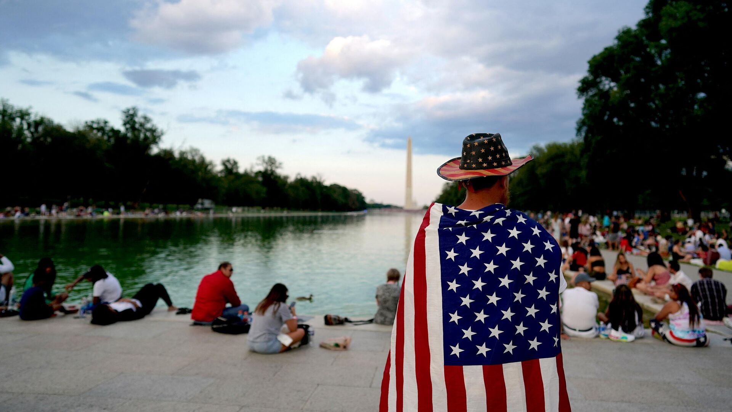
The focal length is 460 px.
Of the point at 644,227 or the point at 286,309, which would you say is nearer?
the point at 286,309

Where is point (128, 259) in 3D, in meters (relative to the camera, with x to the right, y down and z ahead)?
(-9.65, 2.19, 18.86)

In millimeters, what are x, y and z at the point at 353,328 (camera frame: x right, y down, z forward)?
(-201, 2045, 7762)

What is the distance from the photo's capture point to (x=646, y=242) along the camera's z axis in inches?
811

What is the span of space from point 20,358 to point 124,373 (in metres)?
1.54

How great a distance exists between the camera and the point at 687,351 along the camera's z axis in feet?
21.1

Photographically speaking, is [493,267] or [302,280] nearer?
[493,267]

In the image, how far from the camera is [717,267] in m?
15.5

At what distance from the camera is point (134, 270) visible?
648 inches

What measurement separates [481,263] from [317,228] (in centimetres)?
4519

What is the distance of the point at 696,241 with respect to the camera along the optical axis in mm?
19750

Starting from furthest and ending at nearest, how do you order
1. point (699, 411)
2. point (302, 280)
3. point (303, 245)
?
point (303, 245), point (302, 280), point (699, 411)

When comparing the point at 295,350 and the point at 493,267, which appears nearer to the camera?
the point at 493,267

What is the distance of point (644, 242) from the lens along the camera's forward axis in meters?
21.4

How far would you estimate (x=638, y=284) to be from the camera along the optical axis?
11016mm

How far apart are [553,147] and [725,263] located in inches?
2166

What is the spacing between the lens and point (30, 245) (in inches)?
857

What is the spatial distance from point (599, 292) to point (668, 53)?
74.7 ft

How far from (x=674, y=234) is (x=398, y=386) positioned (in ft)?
96.5

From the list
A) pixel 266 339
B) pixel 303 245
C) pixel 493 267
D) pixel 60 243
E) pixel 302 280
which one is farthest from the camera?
pixel 303 245

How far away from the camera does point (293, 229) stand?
43188 mm

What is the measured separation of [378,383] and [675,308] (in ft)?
15.9

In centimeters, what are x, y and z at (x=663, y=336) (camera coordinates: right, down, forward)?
(444, 195, 692)
